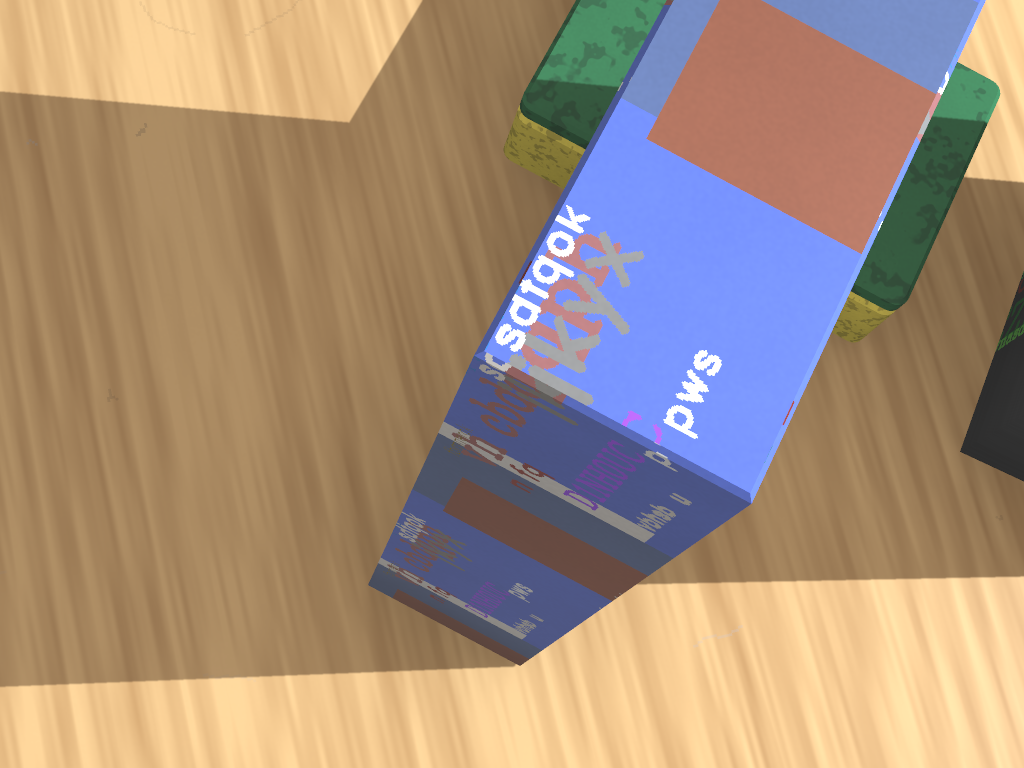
Operator: How far apart are the surface at (313, 429) and the box at (669, 309) in real space, point to point?
1) 2 centimeters
2) 4 centimeters
3) 18 centimeters
4) 9 centimeters
Robot: 3
Operator: What distance separates the surface at (878, 282) from the camera?
1) 25 centimeters
2) 17 centimeters
3) 36 centimeters
4) 52 centimeters
Robot: 3
Operator: Estimate how far from the lens the box at (669, 309) is.
1) 33 centimeters
2) 20 centimeters
Robot: 2
Operator: What's the depth of the surface at (796, 419) in this frame?
1) 77 centimeters
2) 19 centimeters
3) 38 centimeters
4) 9 centimeters
Robot: 3
Operator: Along the viewing direction, how far away is the surface at (13, 740)?
1) 8 centimeters
2) 70 centimeters
3) 16 centimeters
4) 34 centimeters
Robot: 4
Operator: does the surface at (66, 480) sit closer to the lens than the surface at (690, 406) does
1) No
2) Yes
Robot: 1
